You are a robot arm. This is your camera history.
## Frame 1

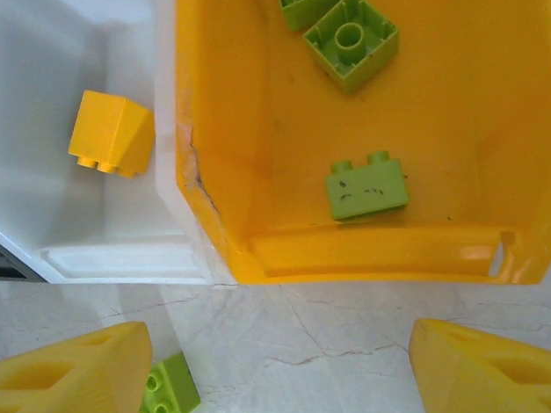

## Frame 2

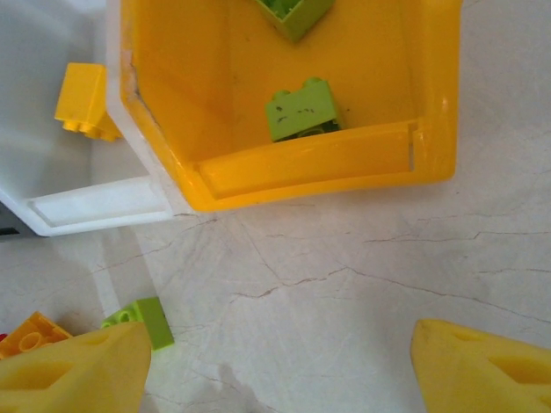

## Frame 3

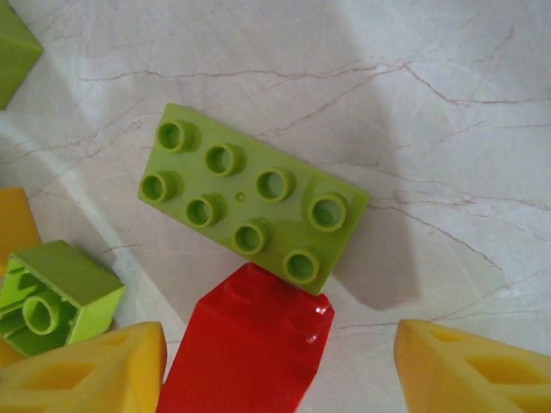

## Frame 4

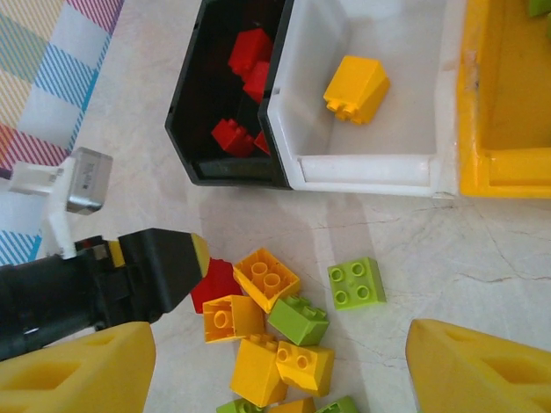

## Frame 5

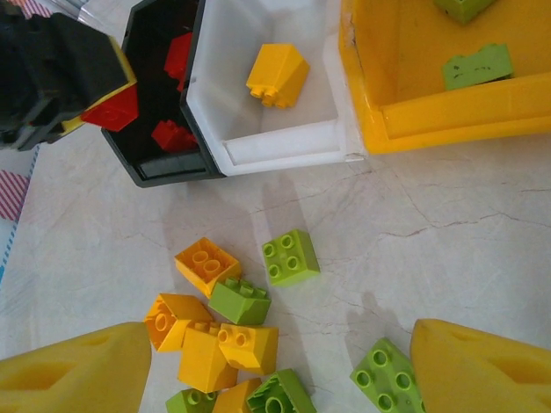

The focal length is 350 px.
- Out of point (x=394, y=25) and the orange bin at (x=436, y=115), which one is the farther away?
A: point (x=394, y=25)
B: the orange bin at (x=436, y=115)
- A
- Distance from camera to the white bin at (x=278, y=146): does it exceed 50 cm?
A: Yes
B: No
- B
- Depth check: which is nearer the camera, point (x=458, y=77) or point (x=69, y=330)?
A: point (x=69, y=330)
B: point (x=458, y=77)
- B
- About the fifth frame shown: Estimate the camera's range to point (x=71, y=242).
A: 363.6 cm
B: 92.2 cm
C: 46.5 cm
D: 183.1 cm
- C
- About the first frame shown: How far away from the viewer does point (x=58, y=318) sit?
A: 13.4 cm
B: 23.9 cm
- B
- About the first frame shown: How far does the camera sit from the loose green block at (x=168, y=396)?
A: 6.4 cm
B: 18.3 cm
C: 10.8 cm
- B
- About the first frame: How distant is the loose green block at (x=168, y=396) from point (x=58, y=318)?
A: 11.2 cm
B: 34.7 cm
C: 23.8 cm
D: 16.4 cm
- A
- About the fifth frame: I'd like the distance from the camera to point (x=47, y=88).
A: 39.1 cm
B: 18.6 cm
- B
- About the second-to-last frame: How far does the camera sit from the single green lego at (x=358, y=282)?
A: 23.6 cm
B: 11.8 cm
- A
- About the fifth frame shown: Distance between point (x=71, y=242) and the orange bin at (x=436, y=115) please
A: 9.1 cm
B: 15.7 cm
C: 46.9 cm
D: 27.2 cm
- C
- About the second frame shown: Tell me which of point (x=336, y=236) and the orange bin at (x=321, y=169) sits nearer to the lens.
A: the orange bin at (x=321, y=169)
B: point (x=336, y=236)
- A
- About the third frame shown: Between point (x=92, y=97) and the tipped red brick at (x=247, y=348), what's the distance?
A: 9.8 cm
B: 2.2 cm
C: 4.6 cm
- A
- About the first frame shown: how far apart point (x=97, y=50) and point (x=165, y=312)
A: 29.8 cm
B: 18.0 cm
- B
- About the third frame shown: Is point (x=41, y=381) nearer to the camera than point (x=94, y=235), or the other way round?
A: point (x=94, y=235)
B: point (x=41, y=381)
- B
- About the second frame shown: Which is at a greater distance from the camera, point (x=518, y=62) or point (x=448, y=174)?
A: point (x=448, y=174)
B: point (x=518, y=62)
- B
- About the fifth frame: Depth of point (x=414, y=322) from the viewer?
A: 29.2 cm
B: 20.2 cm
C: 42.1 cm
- B
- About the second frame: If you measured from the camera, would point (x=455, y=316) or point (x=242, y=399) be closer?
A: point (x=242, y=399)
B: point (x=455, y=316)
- B
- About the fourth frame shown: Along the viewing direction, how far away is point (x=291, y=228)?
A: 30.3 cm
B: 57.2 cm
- A
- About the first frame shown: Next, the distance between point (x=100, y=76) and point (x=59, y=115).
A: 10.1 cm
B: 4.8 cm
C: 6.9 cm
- B
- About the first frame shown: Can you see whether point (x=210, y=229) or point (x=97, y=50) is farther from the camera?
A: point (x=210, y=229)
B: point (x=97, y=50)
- B
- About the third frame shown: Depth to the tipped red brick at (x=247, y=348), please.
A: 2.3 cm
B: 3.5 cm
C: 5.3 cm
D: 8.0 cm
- D
